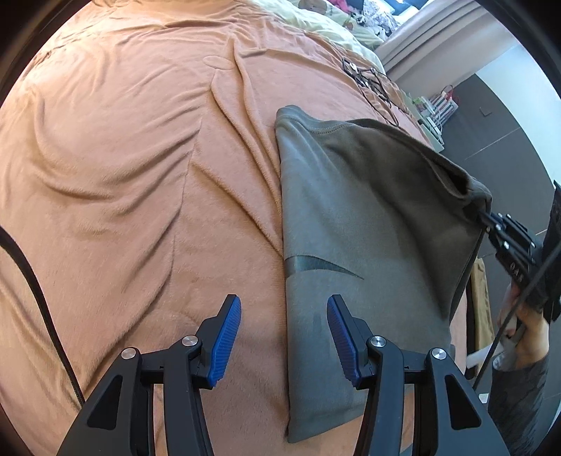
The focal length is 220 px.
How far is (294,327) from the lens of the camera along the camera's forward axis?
5.91 inches

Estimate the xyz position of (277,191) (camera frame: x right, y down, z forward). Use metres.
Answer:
(-0.004, -0.046, 0.193)

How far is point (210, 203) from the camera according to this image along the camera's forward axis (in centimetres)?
16.3

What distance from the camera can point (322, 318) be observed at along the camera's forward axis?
15.8 cm

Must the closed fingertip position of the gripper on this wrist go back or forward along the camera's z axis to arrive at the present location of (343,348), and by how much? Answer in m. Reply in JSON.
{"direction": "back", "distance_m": 0.049}

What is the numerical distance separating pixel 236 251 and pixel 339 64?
0.646 metres

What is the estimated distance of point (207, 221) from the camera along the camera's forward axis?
0.156 metres

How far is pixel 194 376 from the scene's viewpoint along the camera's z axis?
0.199 feet

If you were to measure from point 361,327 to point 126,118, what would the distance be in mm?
253

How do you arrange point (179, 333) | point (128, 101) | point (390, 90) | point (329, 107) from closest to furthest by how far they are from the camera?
point (179, 333), point (128, 101), point (329, 107), point (390, 90)

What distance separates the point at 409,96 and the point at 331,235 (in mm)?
1604

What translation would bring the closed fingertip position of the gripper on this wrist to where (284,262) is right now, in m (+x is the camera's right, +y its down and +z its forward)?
(0.003, -0.019, 0.041)

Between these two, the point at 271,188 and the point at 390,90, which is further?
the point at 390,90

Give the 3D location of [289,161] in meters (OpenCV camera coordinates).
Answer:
(0.007, -0.080, 0.202)

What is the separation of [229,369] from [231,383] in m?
0.011

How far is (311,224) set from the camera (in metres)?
0.184

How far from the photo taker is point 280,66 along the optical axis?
12.14 inches

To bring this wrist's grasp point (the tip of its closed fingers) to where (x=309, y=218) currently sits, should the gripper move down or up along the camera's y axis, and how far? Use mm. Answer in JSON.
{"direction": "up", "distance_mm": 56}

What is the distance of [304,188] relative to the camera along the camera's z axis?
194mm

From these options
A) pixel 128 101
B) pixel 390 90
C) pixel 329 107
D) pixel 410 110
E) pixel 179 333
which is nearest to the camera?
pixel 179 333

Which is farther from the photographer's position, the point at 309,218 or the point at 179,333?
the point at 309,218

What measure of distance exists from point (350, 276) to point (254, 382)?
0.119 m

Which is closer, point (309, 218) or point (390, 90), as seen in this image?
point (309, 218)

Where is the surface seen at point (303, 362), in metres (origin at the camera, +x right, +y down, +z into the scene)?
(0.016, 0.089, 0.141)

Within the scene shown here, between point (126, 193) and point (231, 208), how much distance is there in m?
0.088

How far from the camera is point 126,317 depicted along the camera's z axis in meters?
0.104

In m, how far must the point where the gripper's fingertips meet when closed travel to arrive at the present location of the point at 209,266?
0.056
